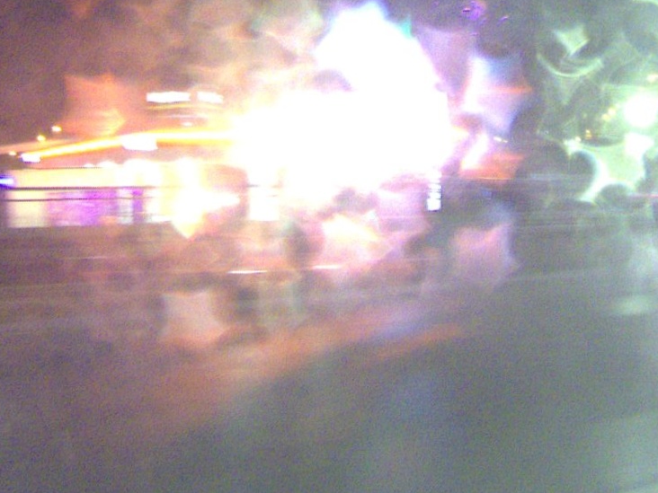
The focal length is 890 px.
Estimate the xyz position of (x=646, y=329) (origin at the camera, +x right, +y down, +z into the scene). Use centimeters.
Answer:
(299, 74, 864)

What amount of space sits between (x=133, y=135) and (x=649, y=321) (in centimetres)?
1727

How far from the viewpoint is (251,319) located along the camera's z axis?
27.4 ft

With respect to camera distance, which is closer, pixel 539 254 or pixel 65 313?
pixel 65 313

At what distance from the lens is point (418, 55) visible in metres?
13.0

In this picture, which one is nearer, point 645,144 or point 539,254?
point 539,254

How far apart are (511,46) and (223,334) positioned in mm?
9287

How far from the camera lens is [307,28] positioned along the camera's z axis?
490 inches

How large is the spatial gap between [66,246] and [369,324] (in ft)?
10.1

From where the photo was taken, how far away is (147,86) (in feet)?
118

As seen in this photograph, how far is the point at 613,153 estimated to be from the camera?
59617mm

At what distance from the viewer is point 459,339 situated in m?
7.87

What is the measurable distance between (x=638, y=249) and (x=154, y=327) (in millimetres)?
9278

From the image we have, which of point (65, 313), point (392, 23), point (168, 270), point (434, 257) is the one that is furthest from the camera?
point (434, 257)

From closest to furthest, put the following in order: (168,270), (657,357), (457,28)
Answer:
(657,357), (168,270), (457,28)

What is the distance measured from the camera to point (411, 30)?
12.2 meters

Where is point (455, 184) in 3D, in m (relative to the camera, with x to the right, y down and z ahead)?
(2.49, -1.20, 17.78)

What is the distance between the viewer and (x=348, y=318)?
28.3 feet

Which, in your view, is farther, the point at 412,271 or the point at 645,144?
the point at 645,144

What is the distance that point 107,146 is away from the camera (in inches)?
1086

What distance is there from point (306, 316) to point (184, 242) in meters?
1.74

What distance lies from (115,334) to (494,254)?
7.07 meters

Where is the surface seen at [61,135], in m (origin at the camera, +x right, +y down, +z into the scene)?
(-11.31, -4.51, 36.49)
